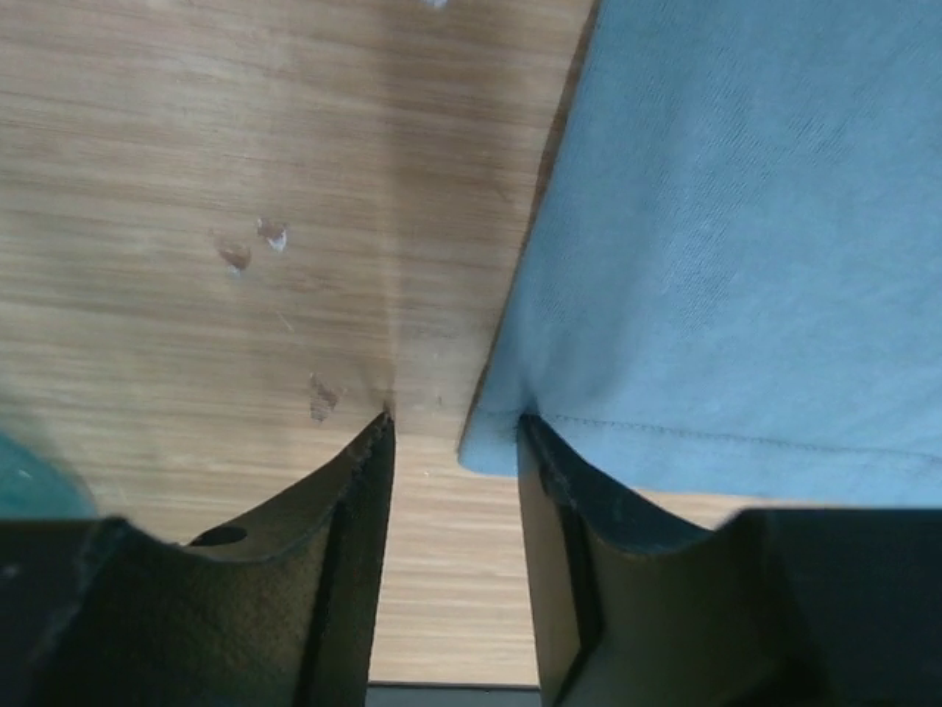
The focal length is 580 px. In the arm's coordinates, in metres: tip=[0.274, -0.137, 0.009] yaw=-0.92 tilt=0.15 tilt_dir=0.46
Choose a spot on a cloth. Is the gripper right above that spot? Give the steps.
Cloth: pixel (721, 324)
Going straight down, the gripper lands at: (459, 422)
Gap right in the image ≈ 0.058 m
Gap up in the image ≈ 0.034 m
Image right, in the arm's axes = (cos(yaw), sin(yaw)) = (cos(-0.92), sin(-0.92)) = (0.606, -0.796)
Image up, in the arm's axes = (-sin(yaw), cos(yaw)) = (0.796, 0.606)
Move = gap right · image right + gap up · image up = 0.058 · (0.606, -0.796) + 0.034 · (0.796, 0.606) = (0.062, -0.026) m
New position = tip + move = (0.274, -0.137) + (0.062, -0.026) = (0.336, -0.163) m
Distance to move = √(0.062² + (-0.026)²) = 0.067 m
Lined up (within 0.02 m)? 0.067 ≥ 0.02, so no
